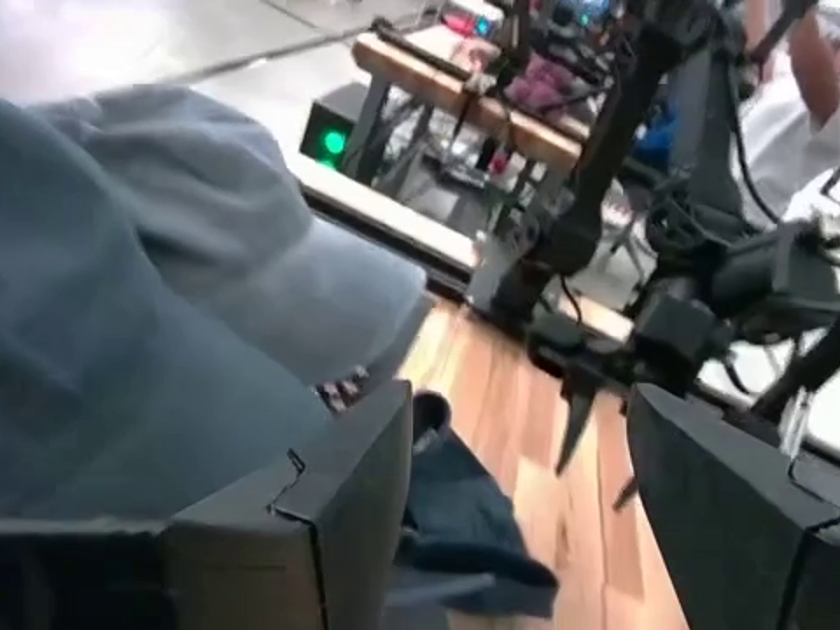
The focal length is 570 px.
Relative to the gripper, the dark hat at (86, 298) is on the left.
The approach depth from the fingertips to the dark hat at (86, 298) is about 6.3 centimetres.
